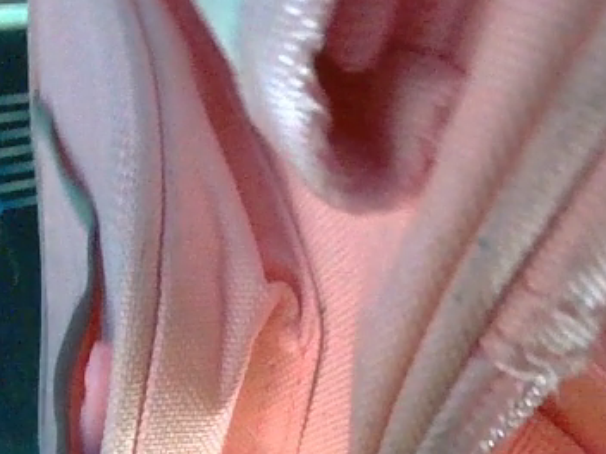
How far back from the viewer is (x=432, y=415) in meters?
0.07

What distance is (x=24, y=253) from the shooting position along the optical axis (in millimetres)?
753

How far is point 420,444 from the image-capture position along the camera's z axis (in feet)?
0.22

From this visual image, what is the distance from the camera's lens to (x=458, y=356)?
6.6 cm

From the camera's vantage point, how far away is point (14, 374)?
73.4 cm

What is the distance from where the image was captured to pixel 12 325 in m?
0.74
